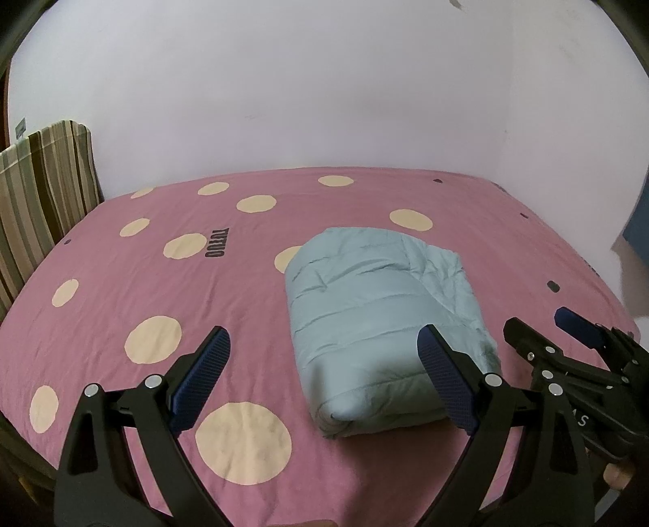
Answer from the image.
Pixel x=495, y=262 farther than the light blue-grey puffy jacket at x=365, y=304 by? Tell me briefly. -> 196 mm.
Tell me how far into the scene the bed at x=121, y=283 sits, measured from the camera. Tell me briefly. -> About 384 mm.
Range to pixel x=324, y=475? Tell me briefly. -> 178 mm.
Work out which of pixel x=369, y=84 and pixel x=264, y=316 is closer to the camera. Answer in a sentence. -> The nearer one is pixel x=264, y=316.
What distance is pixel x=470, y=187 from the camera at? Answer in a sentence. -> Its depth is about 816 mm.
